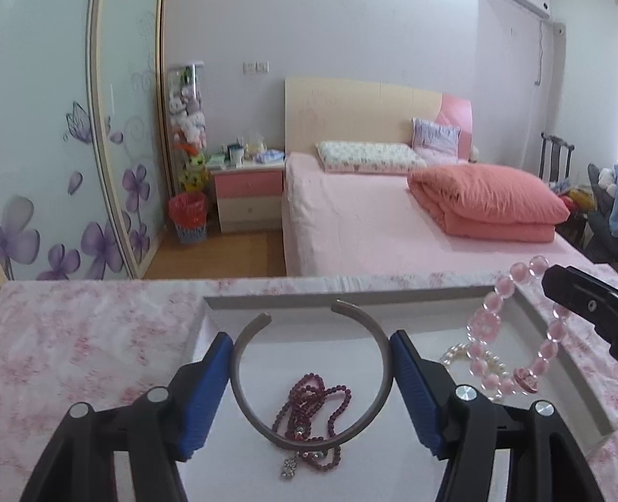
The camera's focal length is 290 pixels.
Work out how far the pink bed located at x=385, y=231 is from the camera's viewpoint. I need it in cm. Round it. Approximately 109cm.
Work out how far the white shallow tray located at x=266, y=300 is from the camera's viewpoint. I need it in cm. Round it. Approximately 25cm.
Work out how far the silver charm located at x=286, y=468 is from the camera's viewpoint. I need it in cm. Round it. Approximately 15cm.
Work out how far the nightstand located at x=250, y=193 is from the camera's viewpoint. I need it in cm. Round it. Approximately 182cm.
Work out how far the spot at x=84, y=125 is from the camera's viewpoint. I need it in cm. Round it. Approximately 91cm.
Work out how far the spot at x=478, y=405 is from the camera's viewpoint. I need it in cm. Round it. Approximately 6cm.
